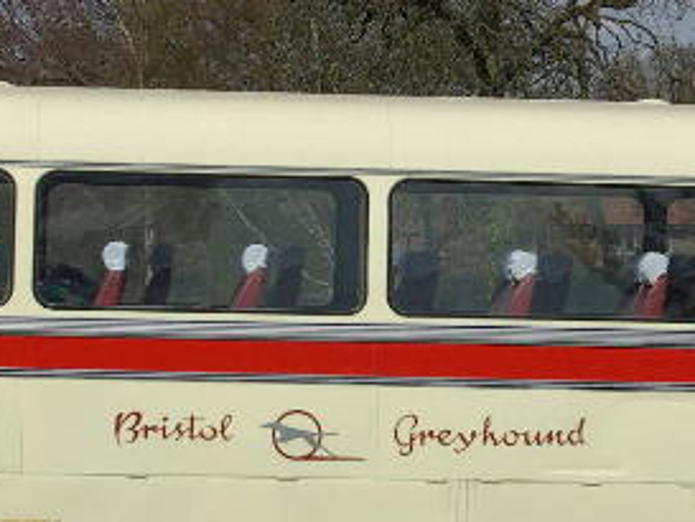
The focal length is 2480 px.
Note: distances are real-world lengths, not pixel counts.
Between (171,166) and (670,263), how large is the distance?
9.60 ft

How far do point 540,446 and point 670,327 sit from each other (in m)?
1.02

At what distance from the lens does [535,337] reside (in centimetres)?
1414

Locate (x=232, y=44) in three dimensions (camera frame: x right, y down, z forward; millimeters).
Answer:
(-2022, -3821, 43794)

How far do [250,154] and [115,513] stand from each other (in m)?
2.17

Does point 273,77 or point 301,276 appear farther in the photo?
point 273,77

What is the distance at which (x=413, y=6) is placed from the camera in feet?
122

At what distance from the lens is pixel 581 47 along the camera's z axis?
37428 mm

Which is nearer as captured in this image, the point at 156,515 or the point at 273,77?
the point at 156,515

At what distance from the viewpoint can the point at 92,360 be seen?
554 inches

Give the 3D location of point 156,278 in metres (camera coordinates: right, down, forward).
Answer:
(-1.08, 0.10, 14.16)

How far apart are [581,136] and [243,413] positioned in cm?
252

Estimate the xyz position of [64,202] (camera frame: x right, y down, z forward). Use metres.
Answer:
(-1.61, -0.34, 14.20)

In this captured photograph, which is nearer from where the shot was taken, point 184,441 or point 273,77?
point 184,441

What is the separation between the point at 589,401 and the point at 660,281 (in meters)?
0.81

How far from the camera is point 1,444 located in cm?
1407

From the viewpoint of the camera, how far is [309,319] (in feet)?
46.3

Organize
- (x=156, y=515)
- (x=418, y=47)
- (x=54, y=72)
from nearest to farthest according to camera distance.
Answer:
1. (x=156, y=515)
2. (x=418, y=47)
3. (x=54, y=72)

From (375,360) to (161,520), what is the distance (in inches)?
59.1

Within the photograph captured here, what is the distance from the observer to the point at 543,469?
14078 mm

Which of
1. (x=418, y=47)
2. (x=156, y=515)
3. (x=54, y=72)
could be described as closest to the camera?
(x=156, y=515)

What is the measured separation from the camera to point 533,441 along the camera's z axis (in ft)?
46.2

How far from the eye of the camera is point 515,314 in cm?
1417
